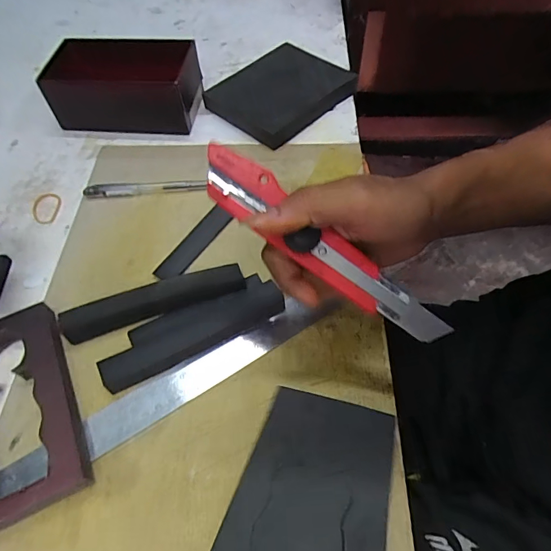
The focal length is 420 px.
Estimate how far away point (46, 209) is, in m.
0.422
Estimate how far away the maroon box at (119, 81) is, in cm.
48.4
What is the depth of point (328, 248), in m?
0.242
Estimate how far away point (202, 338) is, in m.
0.322
